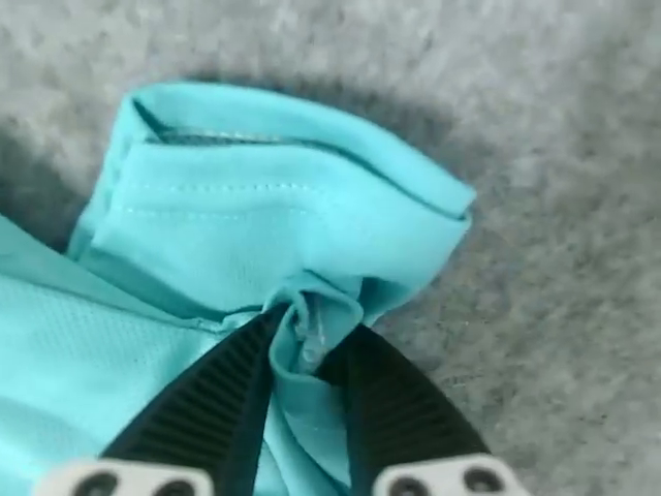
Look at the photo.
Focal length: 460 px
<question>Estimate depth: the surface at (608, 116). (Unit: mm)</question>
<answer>100</answer>
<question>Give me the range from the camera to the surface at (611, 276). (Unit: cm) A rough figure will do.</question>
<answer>12</answer>
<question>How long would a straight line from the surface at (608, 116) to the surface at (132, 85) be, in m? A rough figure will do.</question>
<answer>0.10</answer>
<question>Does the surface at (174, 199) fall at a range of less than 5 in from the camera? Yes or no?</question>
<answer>Yes.</answer>
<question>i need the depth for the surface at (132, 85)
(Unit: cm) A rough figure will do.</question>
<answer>10</answer>
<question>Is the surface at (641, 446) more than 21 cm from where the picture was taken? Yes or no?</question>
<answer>No.</answer>
